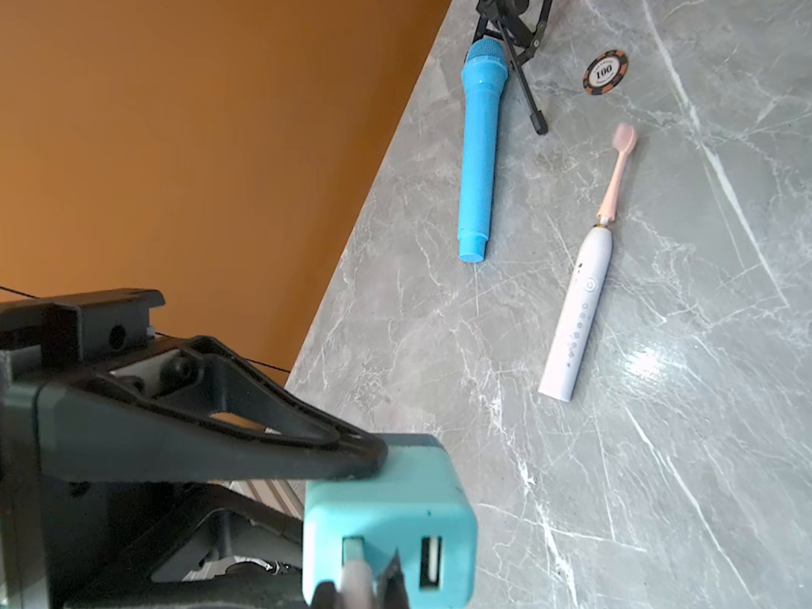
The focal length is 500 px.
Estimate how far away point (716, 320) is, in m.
0.343
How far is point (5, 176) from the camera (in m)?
0.536
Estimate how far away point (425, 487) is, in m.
0.121
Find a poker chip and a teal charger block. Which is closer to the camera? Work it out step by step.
Poker chip: pixel (606, 72), depth: about 46.1 cm
Teal charger block: pixel (407, 513), depth: about 11.3 cm
Depths: 11.3 < 46.1
Closer: teal charger block
